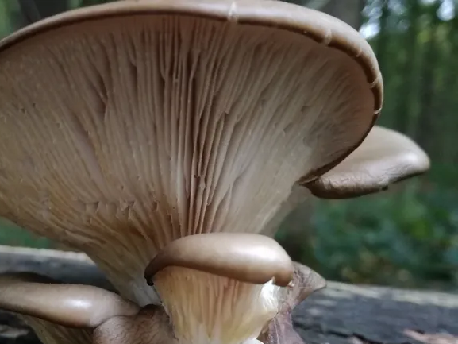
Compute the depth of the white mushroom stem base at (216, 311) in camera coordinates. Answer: approximately 21.0cm
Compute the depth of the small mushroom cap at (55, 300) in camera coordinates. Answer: approximately 21.5cm
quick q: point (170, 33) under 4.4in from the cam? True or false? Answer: false
